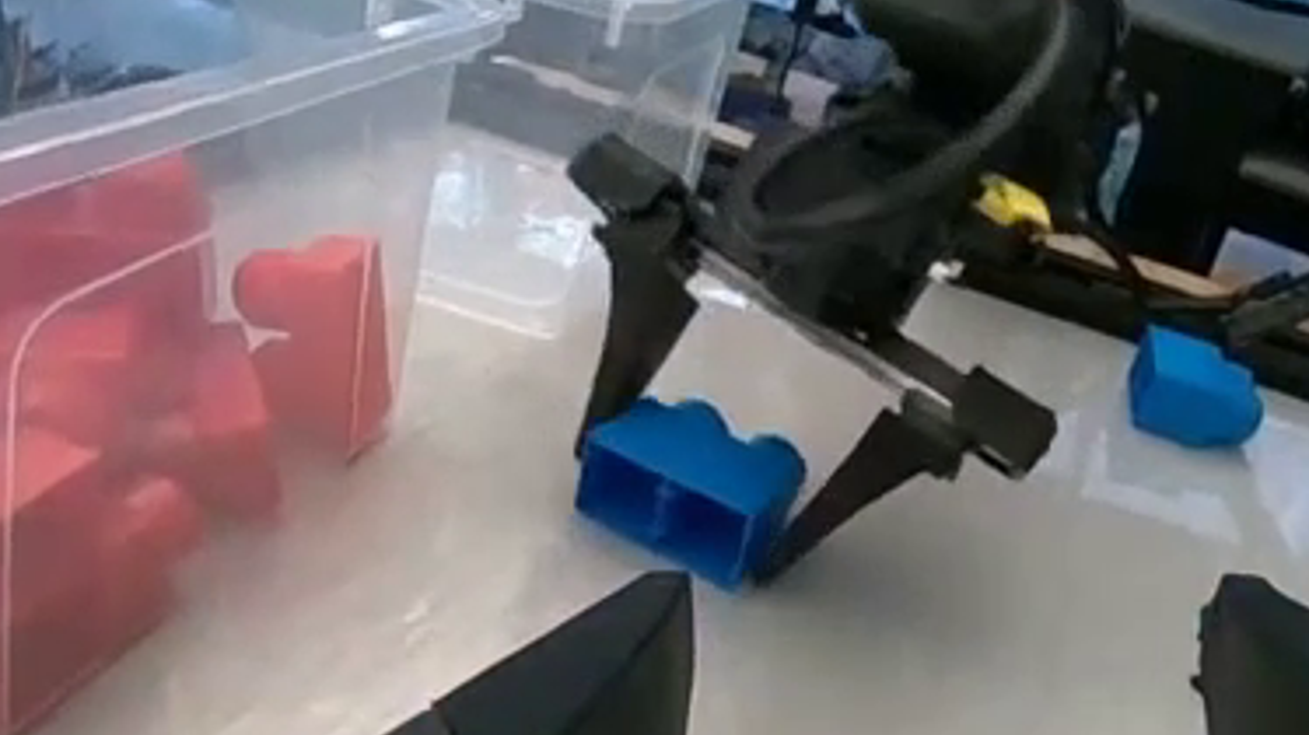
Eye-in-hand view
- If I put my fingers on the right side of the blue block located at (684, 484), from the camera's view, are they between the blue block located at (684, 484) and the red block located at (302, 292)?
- no
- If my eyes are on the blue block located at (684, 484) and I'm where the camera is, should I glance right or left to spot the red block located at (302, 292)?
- left
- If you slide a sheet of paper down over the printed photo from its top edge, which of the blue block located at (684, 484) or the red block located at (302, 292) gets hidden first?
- the red block
